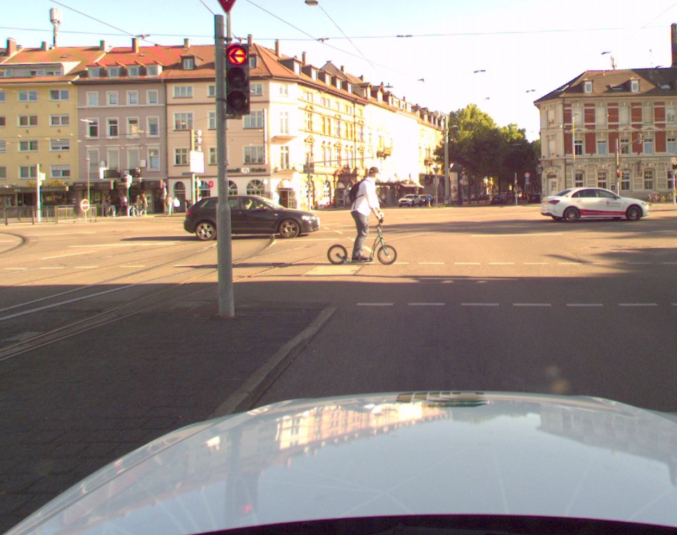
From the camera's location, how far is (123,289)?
902 cm

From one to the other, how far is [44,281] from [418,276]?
6.43 metres

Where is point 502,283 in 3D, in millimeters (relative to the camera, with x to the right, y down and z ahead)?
(2617, 262, 8301)

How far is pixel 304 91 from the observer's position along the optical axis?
6065cm

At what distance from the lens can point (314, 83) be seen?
202 feet

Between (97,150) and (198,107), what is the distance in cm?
1200

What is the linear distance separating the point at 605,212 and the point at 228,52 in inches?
743

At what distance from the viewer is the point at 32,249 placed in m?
17.3

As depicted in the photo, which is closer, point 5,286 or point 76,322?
point 76,322

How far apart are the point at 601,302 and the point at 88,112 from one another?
6548 centimetres

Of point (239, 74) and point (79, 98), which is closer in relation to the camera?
point (239, 74)

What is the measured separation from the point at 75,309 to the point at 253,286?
7.41 ft

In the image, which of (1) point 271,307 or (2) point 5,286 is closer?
(1) point 271,307

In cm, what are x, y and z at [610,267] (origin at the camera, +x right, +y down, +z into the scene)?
(510, 4, 945)

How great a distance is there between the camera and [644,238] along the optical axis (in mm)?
13966

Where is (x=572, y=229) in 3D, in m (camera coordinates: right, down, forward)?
(8.02, -1.20, 17.27)

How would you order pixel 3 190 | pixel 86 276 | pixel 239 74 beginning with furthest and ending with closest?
1. pixel 3 190
2. pixel 86 276
3. pixel 239 74

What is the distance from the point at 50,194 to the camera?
64652mm

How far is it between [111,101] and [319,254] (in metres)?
57.3

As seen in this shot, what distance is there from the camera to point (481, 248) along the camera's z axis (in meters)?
13.0

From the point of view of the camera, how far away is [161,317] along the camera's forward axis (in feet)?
22.6

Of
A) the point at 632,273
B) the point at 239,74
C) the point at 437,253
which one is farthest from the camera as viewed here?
the point at 437,253

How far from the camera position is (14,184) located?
65.0 meters
